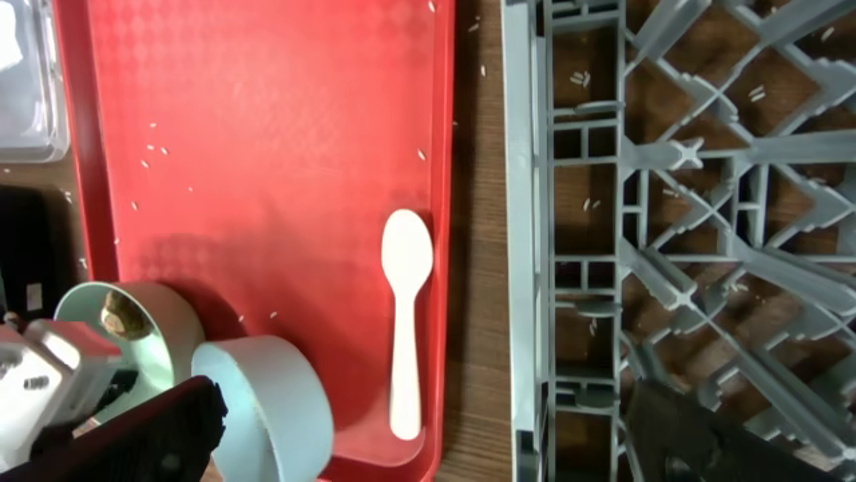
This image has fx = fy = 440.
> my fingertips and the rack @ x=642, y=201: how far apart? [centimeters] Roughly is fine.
About 18 cm straight-line.
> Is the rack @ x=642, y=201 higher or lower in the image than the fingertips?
In the image, the rack @ x=642, y=201 appears higher than the fingertips.
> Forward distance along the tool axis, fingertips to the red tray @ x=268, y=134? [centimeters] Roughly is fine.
About 22 cm along the axis.
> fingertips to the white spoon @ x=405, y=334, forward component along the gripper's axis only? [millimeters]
Roughly 157 mm.
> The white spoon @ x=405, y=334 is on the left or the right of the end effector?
Going by the photo, left.
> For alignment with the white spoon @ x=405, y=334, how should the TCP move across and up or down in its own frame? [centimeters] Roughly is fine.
Shift 1 cm left and 10 cm down.
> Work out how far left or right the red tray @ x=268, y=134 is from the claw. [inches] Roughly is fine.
4 in left.
